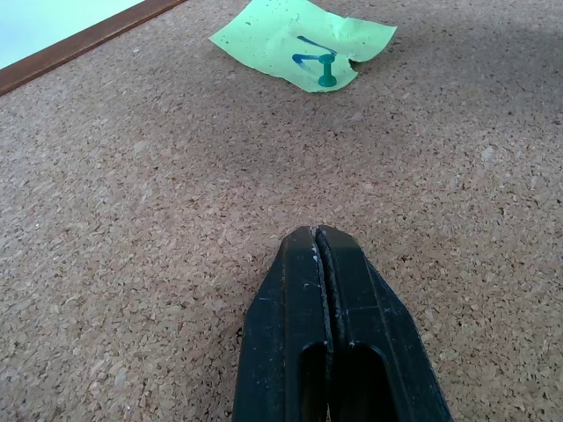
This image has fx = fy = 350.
Tell me how far into the scene the spot at pixel <458, 348> sits, measured from the camera.
[A] 2.2 inches [B] 3.4 inches [C] 5.2 inches [D] 1.4 inches
[B] 3.4 inches
Would you say the spot at pixel <182, 182> sits under 8 inches away from the camera?
[A] Yes [B] No
[A] Yes
Camera-to-spot at pixel <186, 380> range?
[A] 3.4 inches [B] 1.7 inches [C] 0.5 inches [D] 0.9 inches
[A] 3.4 inches
how far away is the spot at pixel <458, 348> from the spot at pixel <215, 356>
[A] 4.5 inches [B] 2.4 inches
[B] 2.4 inches
Can you tell how far the spot at pixel <108, 289> is from the camera?
[A] 2.8 inches [B] 5.6 inches [C] 2.0 inches [D] 4.0 inches
[D] 4.0 inches
